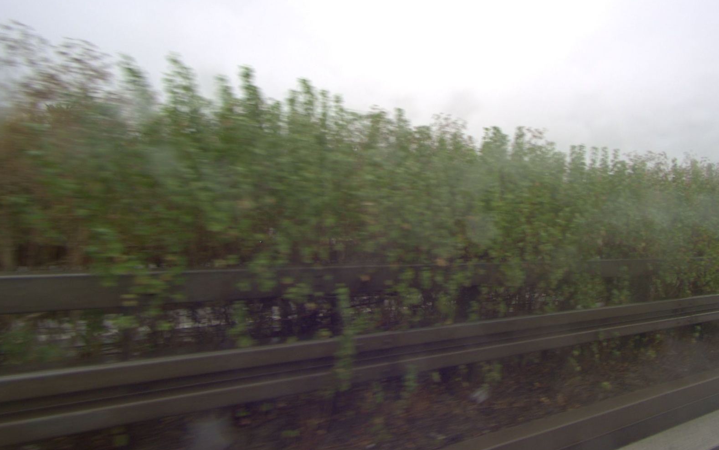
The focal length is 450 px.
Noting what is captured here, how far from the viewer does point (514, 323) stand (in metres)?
3.52

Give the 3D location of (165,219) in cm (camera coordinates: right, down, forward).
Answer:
(-106, -3, 251)

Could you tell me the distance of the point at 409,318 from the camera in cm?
308

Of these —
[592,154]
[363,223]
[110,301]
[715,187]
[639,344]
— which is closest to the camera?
[110,301]

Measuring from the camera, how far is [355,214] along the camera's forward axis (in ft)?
9.33

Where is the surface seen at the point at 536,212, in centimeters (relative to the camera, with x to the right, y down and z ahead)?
(148, -10, 369)

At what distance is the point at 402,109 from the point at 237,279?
4.59 feet

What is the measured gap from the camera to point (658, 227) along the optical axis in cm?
454

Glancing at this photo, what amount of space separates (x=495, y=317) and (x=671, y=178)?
4143 mm

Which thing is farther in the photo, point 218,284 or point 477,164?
point 477,164

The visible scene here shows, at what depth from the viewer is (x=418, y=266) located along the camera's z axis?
10.1 feet

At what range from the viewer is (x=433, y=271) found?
10.2ft

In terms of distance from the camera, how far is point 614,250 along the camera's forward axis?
470 centimetres

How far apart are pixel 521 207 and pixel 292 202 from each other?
1.95m

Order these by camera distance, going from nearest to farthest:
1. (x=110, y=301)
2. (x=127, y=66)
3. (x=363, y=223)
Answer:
(x=110, y=301)
(x=127, y=66)
(x=363, y=223)

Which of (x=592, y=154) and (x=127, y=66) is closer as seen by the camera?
(x=127, y=66)

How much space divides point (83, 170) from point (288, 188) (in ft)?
3.68

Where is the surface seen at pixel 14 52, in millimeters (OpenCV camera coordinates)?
(-2133, -1028, 2886)

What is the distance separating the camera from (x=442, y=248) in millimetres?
2962

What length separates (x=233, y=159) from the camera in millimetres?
2654

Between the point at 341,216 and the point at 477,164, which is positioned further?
the point at 477,164

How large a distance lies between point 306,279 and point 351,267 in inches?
12.8

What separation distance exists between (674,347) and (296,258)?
4663 mm
